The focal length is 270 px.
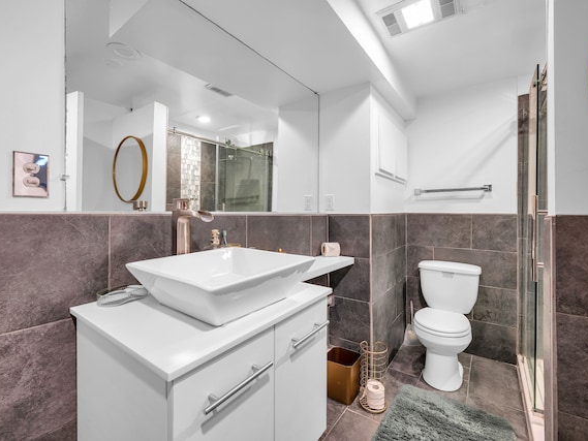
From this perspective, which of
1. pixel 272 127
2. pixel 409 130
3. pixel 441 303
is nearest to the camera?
pixel 272 127

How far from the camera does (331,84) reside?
1.97 meters

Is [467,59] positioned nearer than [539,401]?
No

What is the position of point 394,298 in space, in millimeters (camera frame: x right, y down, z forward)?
(843, 658, 2270)

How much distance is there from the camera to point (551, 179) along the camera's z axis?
1.02 metres

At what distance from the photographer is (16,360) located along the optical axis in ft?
2.70

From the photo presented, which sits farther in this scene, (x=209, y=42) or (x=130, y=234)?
(x=209, y=42)

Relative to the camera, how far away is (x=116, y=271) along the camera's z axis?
1.03m

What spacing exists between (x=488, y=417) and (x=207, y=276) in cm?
179

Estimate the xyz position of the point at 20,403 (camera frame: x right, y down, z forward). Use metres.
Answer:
(-0.80, 0.54, 0.83)

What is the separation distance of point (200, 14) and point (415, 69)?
159 centimetres

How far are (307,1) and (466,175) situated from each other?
1909mm

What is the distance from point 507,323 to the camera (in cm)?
216

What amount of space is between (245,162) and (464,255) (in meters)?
1.97

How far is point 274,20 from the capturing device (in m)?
1.33

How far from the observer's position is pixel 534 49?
5.97 feet

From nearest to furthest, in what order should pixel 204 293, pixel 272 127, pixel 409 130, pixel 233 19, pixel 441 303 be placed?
pixel 204 293
pixel 233 19
pixel 272 127
pixel 441 303
pixel 409 130

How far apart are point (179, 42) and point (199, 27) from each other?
139 millimetres

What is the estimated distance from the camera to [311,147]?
6.92 feet

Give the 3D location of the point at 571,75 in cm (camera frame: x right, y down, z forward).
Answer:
(97, -51, 93)

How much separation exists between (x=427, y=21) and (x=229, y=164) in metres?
1.41

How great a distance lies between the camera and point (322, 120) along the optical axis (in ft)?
6.95

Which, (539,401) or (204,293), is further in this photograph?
(539,401)
